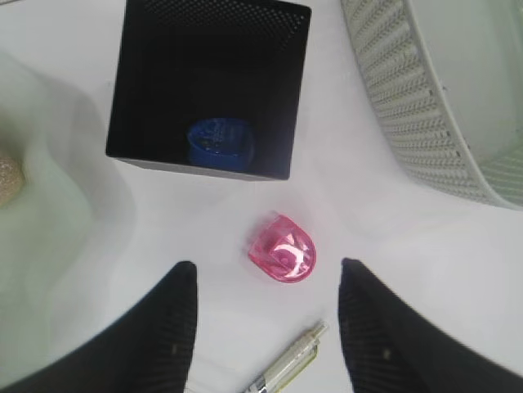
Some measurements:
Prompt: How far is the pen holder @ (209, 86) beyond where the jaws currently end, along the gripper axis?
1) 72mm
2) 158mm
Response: 2

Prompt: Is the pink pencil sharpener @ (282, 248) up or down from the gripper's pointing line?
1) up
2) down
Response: 2

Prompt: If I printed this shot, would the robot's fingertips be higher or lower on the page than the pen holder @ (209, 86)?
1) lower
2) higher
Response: 1

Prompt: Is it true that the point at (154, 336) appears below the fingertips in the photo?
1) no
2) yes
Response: 2

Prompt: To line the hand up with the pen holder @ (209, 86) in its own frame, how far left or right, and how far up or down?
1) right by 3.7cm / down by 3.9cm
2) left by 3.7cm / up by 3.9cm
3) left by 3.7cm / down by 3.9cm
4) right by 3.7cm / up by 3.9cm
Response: 2

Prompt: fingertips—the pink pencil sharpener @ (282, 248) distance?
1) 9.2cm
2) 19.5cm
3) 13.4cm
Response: 3

